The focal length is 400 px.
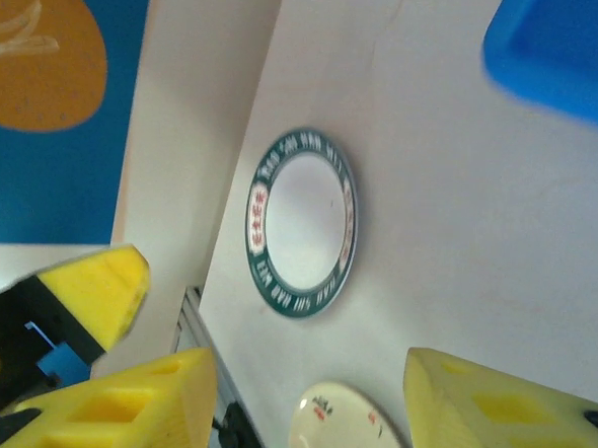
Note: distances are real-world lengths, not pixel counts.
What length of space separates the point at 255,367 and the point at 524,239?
1.096ft

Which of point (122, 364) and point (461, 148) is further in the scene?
point (122, 364)

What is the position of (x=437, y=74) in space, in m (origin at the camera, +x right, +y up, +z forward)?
(0.096, 0.104, 0.275)

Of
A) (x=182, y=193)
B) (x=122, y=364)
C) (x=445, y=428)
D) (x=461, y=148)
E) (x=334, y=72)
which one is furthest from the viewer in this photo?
(x=122, y=364)

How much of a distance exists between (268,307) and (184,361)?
1.203 ft

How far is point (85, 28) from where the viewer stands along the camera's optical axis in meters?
0.409

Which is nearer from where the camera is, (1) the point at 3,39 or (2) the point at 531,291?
(2) the point at 531,291

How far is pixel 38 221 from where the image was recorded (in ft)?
1.559

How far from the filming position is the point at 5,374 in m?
0.197

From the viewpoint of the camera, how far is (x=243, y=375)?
48.2 centimetres

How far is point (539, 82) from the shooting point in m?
0.128

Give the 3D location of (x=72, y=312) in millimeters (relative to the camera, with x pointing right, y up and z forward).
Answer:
(-124, -49, 218)

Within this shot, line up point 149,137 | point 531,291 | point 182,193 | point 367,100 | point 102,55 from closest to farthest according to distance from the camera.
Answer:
point 531,291, point 367,100, point 102,55, point 149,137, point 182,193

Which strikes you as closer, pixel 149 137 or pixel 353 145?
pixel 353 145

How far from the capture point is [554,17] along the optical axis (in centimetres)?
13.2

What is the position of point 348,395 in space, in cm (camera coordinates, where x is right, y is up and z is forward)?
(4.0, -13.8, 31.7)

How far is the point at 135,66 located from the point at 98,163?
4.82 inches

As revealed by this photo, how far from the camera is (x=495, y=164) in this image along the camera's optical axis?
23.8 centimetres

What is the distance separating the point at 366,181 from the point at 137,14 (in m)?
0.311

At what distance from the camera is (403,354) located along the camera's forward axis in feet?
0.934

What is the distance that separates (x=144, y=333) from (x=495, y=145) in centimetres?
59.1

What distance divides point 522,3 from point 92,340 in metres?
0.252

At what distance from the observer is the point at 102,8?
0.407 meters
